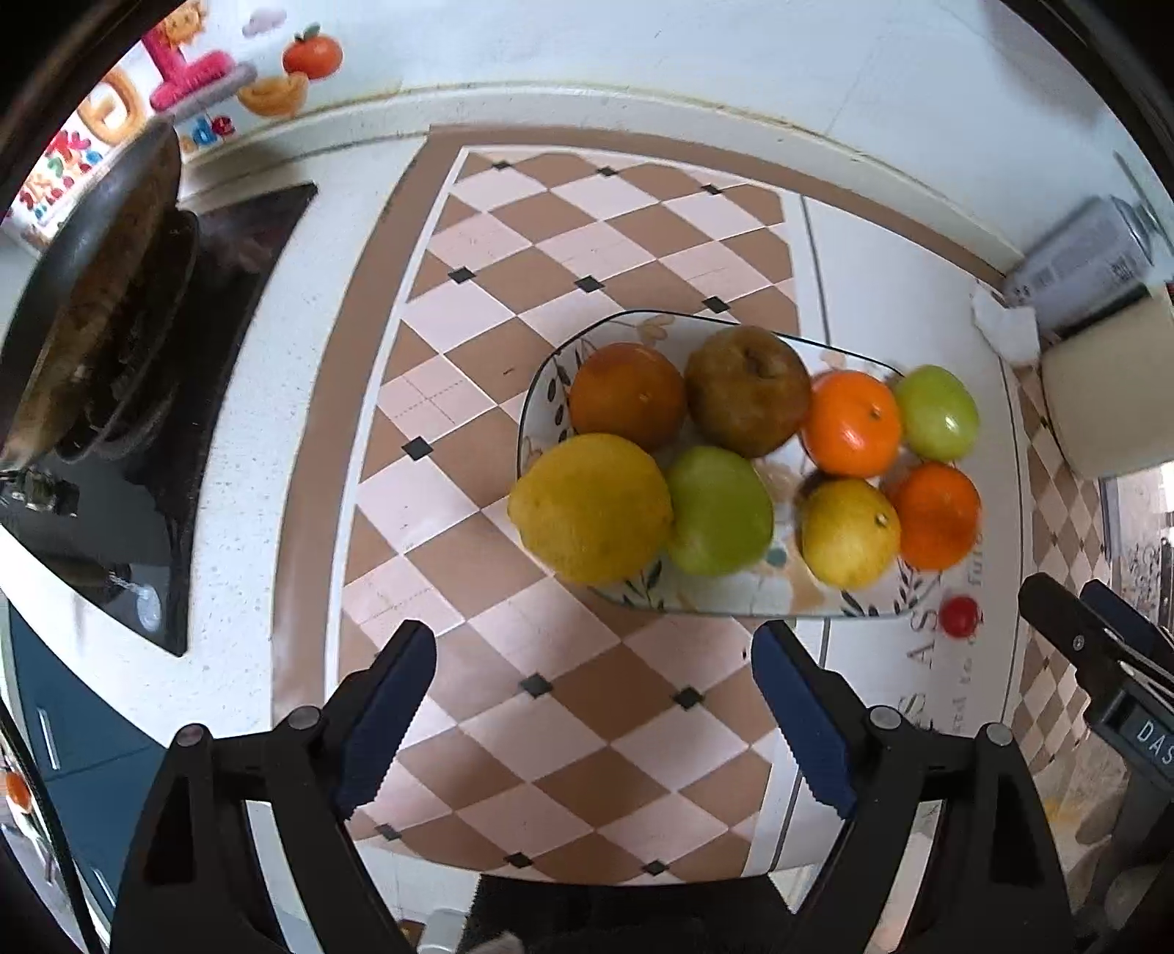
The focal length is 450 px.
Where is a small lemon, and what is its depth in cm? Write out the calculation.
Position in the image: (593, 508)
Endpoints: (540, 458), (651, 559)
Size in the image = sqrt((651 - 540)^2 + (559 - 458)^2) = 150 px
Real size ≈ 5.8 cm
Distance from the camera = focal length * real size / size in the image = 450 * 5.8 / 150 = 17.4 cm
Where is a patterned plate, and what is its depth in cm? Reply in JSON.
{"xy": [776, 588], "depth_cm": 22.3}
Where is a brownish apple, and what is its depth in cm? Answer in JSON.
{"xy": [748, 385], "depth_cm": 18.9}
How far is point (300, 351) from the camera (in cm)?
24.8
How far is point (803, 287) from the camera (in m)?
0.274
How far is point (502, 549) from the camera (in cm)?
23.6
